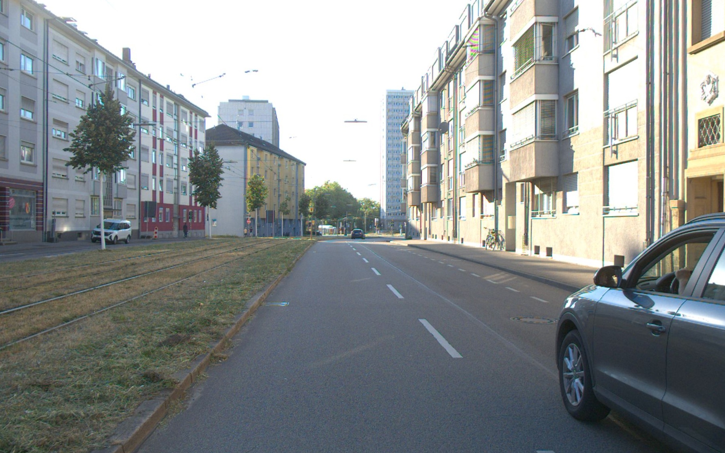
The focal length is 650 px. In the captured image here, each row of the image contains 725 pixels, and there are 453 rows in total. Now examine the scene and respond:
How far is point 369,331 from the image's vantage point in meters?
9.20

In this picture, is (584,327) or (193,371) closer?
(584,327)

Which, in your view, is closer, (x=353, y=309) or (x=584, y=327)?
(x=584, y=327)

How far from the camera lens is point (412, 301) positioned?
12708 millimetres

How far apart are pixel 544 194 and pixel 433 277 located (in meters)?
10.3

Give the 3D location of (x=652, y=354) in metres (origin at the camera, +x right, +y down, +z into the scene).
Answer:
(1.78, 0.75, 4.02)

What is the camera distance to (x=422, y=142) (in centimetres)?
5597

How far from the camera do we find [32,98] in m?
44.3

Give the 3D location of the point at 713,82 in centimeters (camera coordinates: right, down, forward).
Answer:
(785, -307, 1463)

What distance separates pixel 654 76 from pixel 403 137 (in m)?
61.7

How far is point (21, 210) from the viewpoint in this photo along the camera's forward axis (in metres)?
46.0

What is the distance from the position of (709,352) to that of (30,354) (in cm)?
675

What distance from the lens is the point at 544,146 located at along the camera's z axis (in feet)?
79.5

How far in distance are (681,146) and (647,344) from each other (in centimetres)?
1357

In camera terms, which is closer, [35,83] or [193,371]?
[193,371]

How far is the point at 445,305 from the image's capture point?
1200 centimetres

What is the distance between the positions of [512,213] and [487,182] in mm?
2767

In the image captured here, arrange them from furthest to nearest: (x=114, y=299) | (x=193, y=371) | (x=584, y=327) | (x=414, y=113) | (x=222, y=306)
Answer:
1. (x=414, y=113)
2. (x=114, y=299)
3. (x=222, y=306)
4. (x=193, y=371)
5. (x=584, y=327)

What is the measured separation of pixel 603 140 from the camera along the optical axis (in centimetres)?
2021

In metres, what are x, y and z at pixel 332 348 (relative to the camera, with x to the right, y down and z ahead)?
(-0.36, 1.43, 8.00)

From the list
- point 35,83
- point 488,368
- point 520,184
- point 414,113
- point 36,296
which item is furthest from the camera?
point 414,113

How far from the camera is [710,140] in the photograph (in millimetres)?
15114

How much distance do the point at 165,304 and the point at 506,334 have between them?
6.05m
